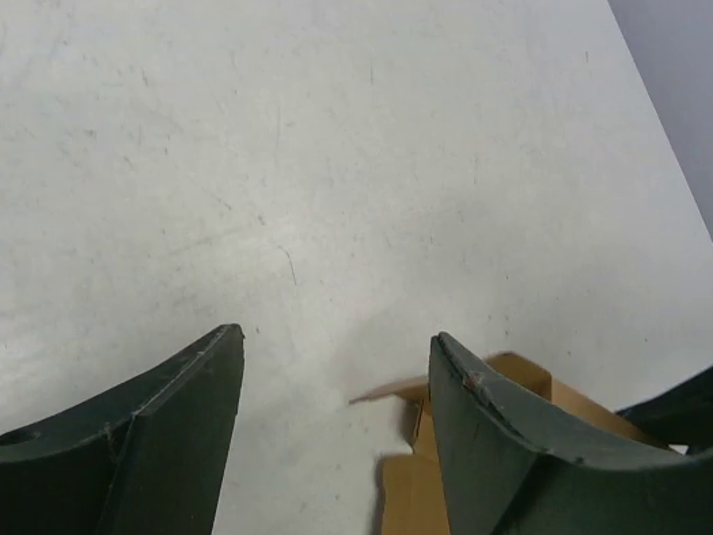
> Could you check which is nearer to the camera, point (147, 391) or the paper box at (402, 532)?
point (147, 391)
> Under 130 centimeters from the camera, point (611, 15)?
yes
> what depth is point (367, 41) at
~33.6 centimeters
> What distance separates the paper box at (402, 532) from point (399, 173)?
~19.6 centimeters
